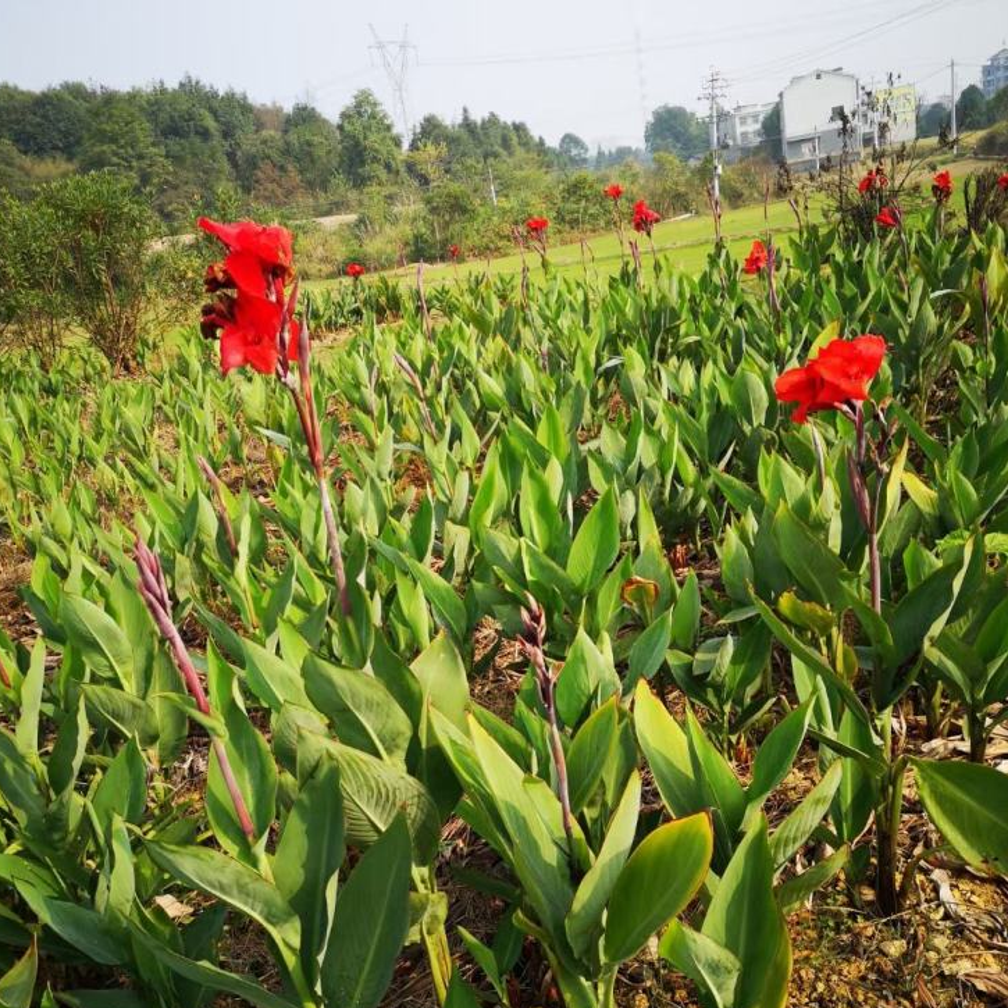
Looking at the red canna flower seen at column 249, row 294, how wide is it? Answer: 0.12 m
Which would the camera see as farther away: the canna plant stem seen at column 185, row 668 or the red canna flower seen at column 249, row 294? Answer: The red canna flower
From end to end, how long is the red canna flower seen at column 249, row 294? Answer: 0.20 m
Work out how far the red canna flower seen at column 249, row 294 is from the canna plant stem seen at column 185, row 668. Answer: 0.55 m
